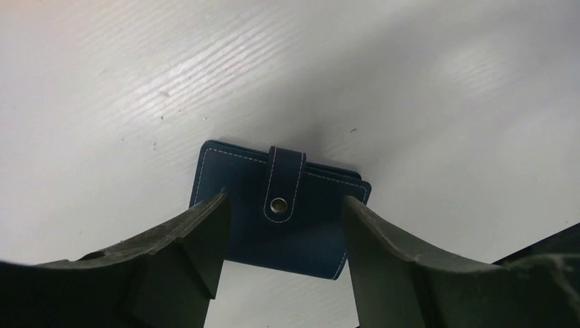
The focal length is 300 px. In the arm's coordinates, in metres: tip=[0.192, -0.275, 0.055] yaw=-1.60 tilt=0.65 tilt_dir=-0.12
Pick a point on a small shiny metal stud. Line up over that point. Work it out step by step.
Small shiny metal stud: at (278, 205)
Spot straight below the gripper: (283, 186)
Gap right in the picture ~ -0.003 m
Gap up in the picture ~ -0.011 m
Picture right, in the arm's axes = (cos(yaw), sin(yaw)) = (cos(-1.60), sin(-1.60)) = (-0.029, -1.000)
Picture up, in the arm's axes = (-sin(yaw), cos(yaw)) = (1.000, -0.029)
Move = gap right * picture right + gap up * picture up = -0.003 * (-0.029, -1.000) + (-0.011) * (1.000, -0.029) = (-0.011, 0.003) m
New position = tip + move = (0.192, -0.275) + (-0.011, 0.003) = (0.181, -0.272) m
Length of the move = sqrt((-0.011)**2 + 0.003**2) = 0.011 m
Already lined up (within 0.02 m)? 0.011 < 0.02, so yes
